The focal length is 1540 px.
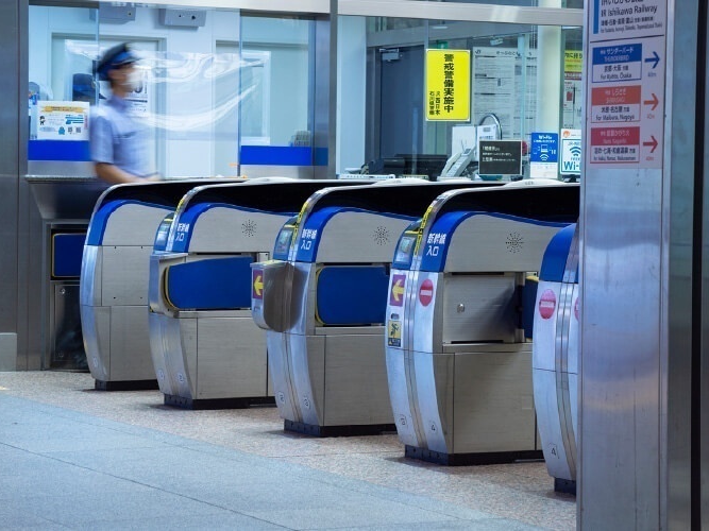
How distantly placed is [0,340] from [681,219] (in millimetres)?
8119

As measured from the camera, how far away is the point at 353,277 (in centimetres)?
858

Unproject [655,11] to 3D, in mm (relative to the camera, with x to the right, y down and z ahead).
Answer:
(892, -755, 4553)

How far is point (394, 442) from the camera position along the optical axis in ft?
27.8

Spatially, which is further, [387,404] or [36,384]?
[36,384]

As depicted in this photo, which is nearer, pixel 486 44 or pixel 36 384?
pixel 36 384

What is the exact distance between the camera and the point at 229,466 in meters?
7.31

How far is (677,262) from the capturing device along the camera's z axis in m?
4.54

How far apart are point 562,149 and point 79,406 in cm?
668

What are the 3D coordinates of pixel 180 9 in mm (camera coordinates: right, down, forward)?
(-1364, -2008, 12033)

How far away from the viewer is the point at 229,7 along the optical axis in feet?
40.9

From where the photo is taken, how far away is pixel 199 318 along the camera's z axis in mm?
9608

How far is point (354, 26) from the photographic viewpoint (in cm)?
1436

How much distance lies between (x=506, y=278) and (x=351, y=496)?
5.73 ft

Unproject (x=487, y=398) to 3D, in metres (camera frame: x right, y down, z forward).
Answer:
(0.67, 0.67, 7.73)

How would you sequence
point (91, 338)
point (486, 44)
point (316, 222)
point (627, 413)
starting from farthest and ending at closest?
point (486, 44) > point (91, 338) > point (316, 222) > point (627, 413)

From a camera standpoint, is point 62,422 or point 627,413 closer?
point 627,413

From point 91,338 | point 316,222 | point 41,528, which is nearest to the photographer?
point 41,528

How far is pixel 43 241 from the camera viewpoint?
465 inches

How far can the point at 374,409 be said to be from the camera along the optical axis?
28.5ft

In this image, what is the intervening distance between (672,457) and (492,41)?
1022 cm

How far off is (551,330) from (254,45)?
6471 millimetres

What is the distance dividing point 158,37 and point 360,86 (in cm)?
324
